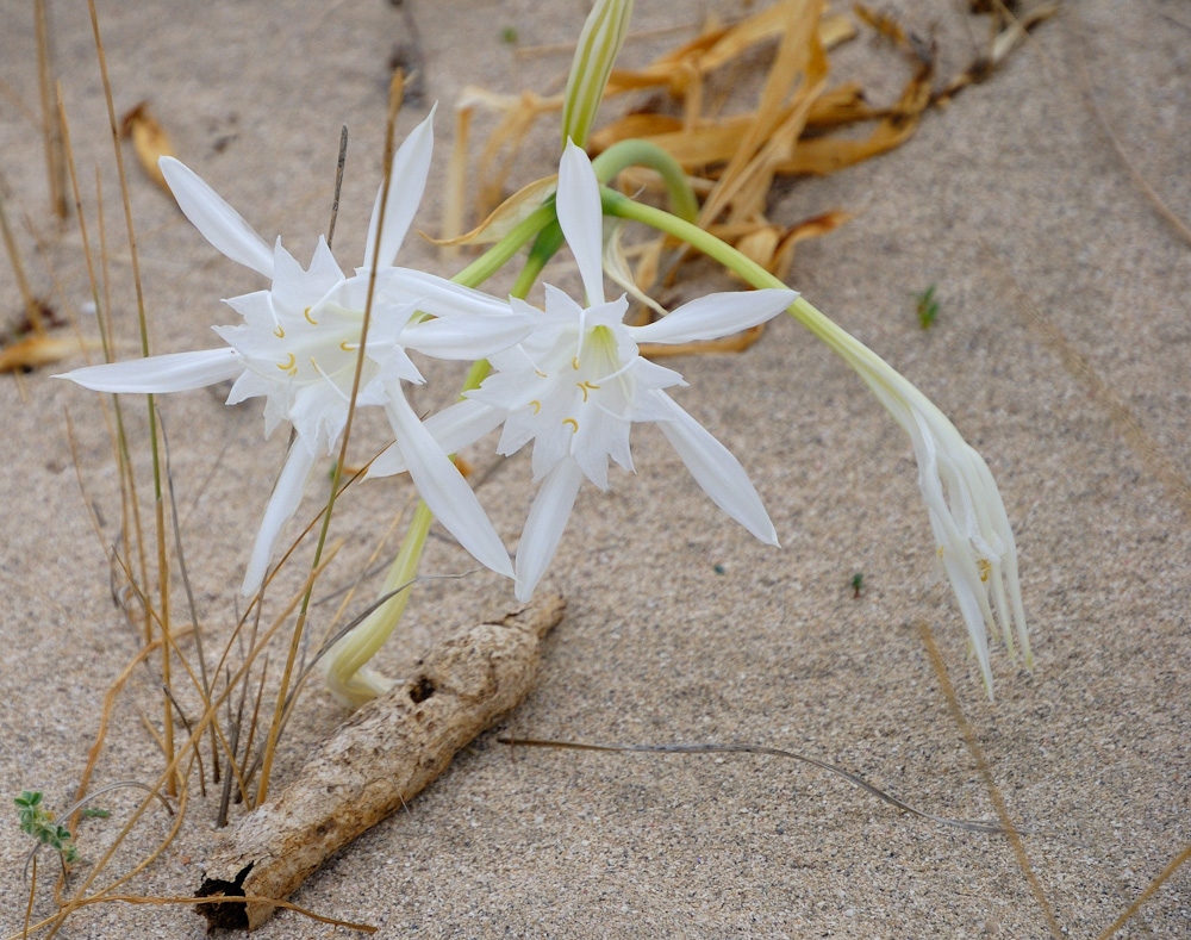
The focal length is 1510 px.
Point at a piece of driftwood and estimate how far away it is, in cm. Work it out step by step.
Position in the image: (376, 760)
Edge pixels: (201, 914), (562, 599)
Size in the image = √((562 − 201)² + (914 − 599)²) = 479 px
Actual size ≈ 12.4 cm
Depth = focal length × actual size ÷ size in the image = 1510 × 12.4 ÷ 479 = 39.1 cm
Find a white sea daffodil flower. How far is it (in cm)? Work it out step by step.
Position in the image: (326, 349)
Edge pixels: (162, 170), (512, 571)
Size in the image = √((512 − 162)² + (571 − 170)²) = 532 px
Actual size ≈ 12.2 cm
Depth = focal length × actual size ÷ size in the image = 1510 × 12.2 ÷ 532 = 34.6 cm
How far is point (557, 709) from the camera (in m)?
0.434
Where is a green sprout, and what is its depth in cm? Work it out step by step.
Position in the image: (45, 826)
Edge pixels: (18, 796), (78, 859)
Size in the image = √((78 − 18)² + (859 − 796)²) = 87 px
Actual size ≈ 2.0 cm
Depth = focal length × actual size ÷ size in the image = 1510 × 2.0 ÷ 87 = 34.7 cm
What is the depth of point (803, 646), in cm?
44.8
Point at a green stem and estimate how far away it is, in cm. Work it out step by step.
Position in the image: (422, 515)
Edge pixels: (343, 693), (550, 200)
Size in the image = √((550 − 343)² + (693 − 200)²) = 535 px
Actual size ≈ 14.3 cm
Depth = focal length × actual size ÷ size in the image = 1510 × 14.3 ÷ 535 = 40.4 cm
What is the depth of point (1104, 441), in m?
0.507
